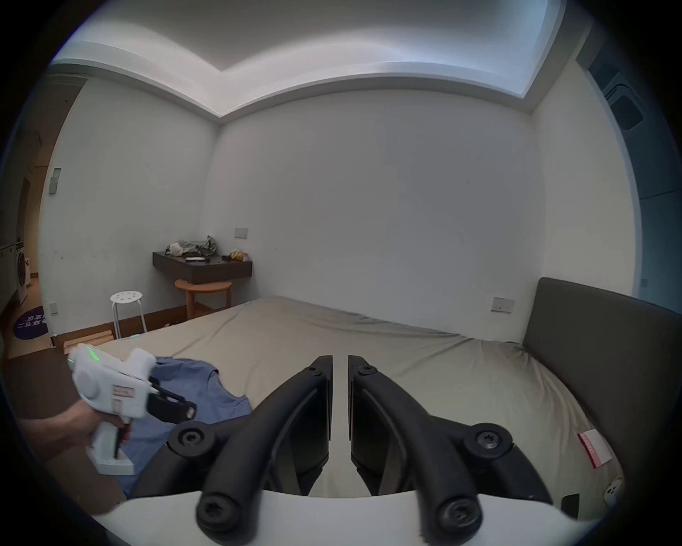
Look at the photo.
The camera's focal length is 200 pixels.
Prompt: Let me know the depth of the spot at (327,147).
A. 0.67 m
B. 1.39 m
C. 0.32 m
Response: B

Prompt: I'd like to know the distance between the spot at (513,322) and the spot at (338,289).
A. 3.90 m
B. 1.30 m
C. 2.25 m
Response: B

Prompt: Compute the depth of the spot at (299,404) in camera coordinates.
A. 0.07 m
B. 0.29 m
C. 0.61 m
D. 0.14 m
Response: A

